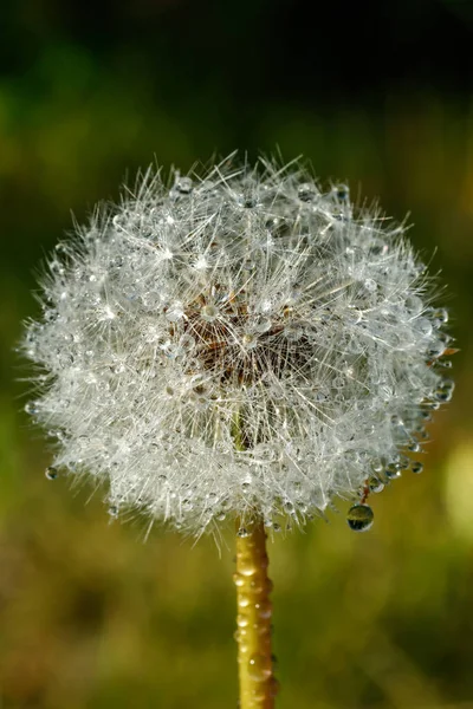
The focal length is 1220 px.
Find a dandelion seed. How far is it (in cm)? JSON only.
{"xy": [237, 349], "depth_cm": 12.2}
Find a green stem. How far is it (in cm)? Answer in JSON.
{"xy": [252, 607], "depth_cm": 12.6}
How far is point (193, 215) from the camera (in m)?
0.13
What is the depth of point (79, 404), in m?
0.13
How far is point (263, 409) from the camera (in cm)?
12.3
